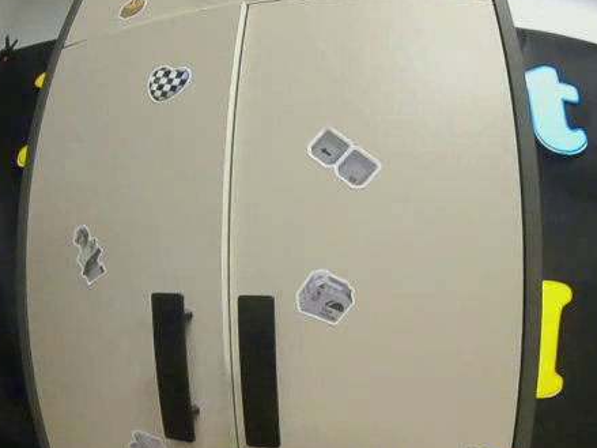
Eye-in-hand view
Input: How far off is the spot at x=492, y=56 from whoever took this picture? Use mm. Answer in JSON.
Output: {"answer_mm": 381}
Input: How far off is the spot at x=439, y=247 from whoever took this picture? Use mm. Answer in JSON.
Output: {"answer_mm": 362}
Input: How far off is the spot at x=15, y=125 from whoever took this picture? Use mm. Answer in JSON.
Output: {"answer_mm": 994}
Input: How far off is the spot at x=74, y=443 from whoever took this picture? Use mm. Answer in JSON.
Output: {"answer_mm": 402}
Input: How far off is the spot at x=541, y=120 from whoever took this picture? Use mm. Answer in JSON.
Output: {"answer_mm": 1015}
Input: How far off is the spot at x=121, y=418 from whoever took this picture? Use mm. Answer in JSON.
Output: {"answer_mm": 395}
